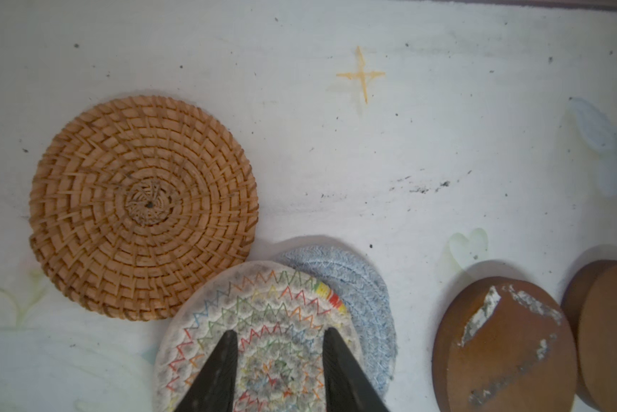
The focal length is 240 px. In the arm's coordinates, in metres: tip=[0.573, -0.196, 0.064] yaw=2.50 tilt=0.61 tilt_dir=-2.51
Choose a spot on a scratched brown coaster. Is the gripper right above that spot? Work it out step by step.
Scratched brown coaster: at (503, 346)
Going straight down, the gripper lands at: (267, 320)
Error right in the picture ≈ 0.157 m
Error up in the picture ≈ -0.028 m
Picture right, in the arm's axes = (cos(yaw), sin(yaw)) = (cos(2.50), sin(2.50)) = (-0.801, 0.598)
Picture up, in the arm's axes = (-sin(yaw), cos(yaw)) = (-0.598, -0.801)
Move = error right · picture right + error up · picture up = 0.157 · (-0.801, 0.598) + (-0.028) · (-0.598, -0.801) = (-0.109, 0.116) m
New position = tip + move = (0.573, -0.196) + (-0.109, 0.116) = (0.464, -0.080) m
Distance to move = √((-0.109)² + 0.116²) = 0.159 m
Lined up (within 0.02 m)? 0.159 ≥ 0.02, so no
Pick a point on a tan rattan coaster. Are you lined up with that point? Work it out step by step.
Tan rattan coaster: at (143, 193)
Going straight down, the gripper lands at: (267, 320)
Error right in the picture ≈ -0.063 m
Error up in the picture ≈ 0.060 m
Picture right, in the arm's axes = (cos(yaw), sin(yaw)) = (cos(2.50), sin(2.50)) = (-0.801, 0.598)
Picture up, in the arm's axes = (-sin(yaw), cos(yaw)) = (-0.598, -0.801)
Move = error right · picture right + error up · picture up = -0.063 · (-0.801, 0.598) + 0.060 · (-0.598, -0.801) = (0.015, -0.086) m
New position = tip + move = (0.573, -0.196) + (0.015, -0.086) = (0.588, -0.282) m
Distance to move = √(0.015² + (-0.086)²) = 0.087 m
Lined up (within 0.02 m)? 0.087 ≥ 0.02, so no
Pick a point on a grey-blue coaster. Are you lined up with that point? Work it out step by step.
Grey-blue coaster: at (329, 263)
Going straight down, the gripper lands at: (267, 320)
Error right in the picture ≈ 0.038 m
Error up in the picture ≈ 0.025 m
Picture right, in the arm's axes = (cos(yaw), sin(yaw)) = (cos(2.50), sin(2.50)) = (-0.801, 0.598)
Picture up, in the arm's axes = (-sin(yaw), cos(yaw)) = (-0.598, -0.801)
Move = error right · picture right + error up · picture up = 0.038 · (-0.801, 0.598) + 0.025 · (-0.598, -0.801) = (-0.045, 0.003) m
New position = tip + move = (0.573, -0.196) + (-0.045, 0.003) = (0.528, -0.193) m
Distance to move = √((-0.045)² + 0.003²) = 0.045 m
Lined up (within 0.02 m)? 0.045 ≥ 0.02, so no
